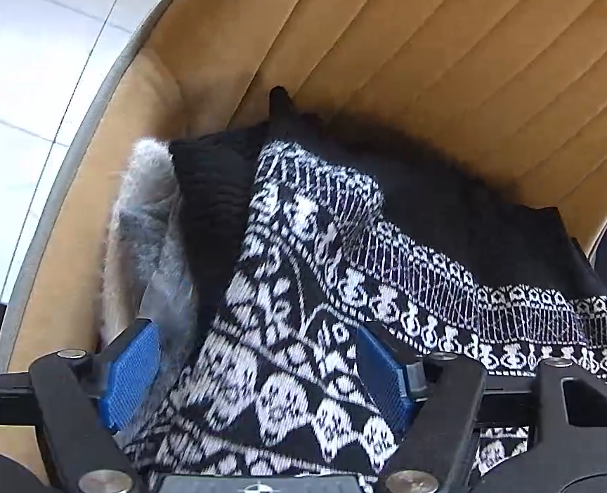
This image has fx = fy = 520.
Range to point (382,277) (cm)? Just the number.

27.2

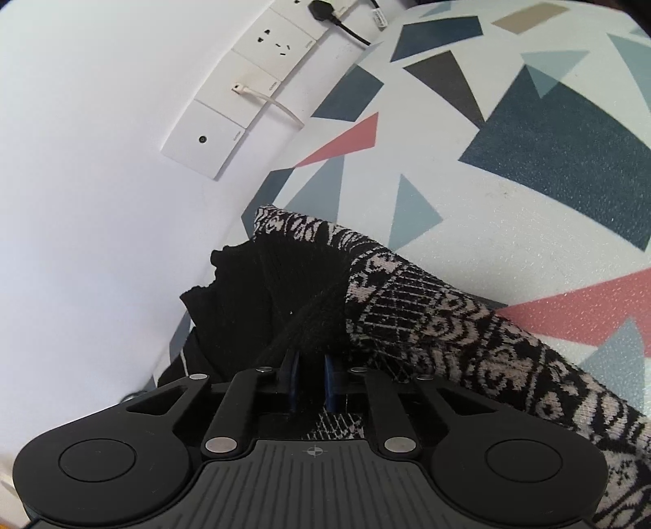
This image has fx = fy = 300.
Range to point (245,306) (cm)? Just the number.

30.9

